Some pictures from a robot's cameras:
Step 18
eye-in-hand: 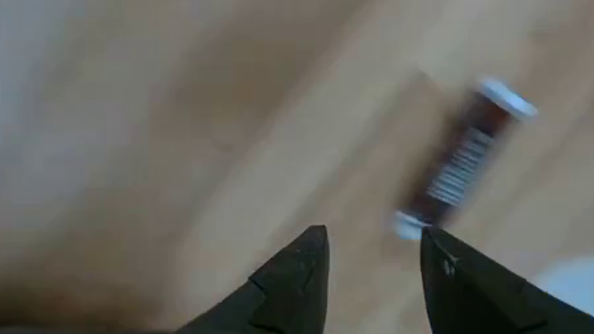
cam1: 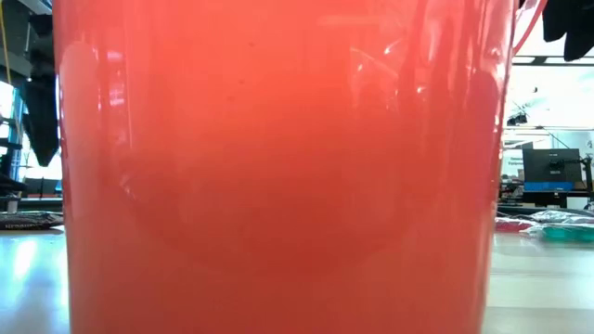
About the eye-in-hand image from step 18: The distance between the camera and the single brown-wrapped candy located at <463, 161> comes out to 19.3 centimetres.
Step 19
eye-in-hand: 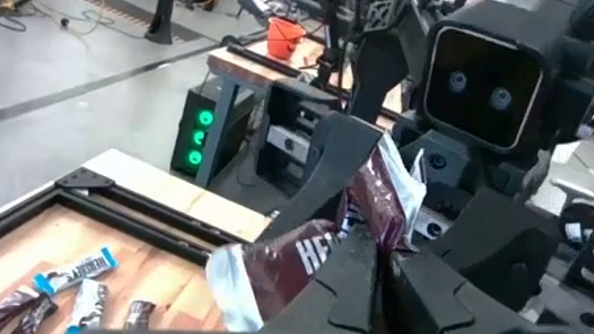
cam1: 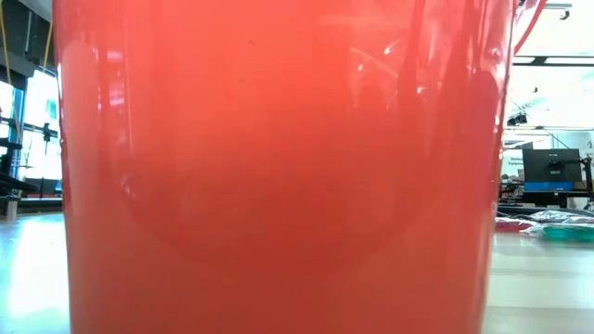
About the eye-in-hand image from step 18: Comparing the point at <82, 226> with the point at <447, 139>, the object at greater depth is the point at <447, 139>.
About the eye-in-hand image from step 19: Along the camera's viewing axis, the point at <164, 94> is 340.5 centimetres out.
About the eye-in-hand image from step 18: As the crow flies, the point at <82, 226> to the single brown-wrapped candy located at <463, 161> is 16.1 centimetres.
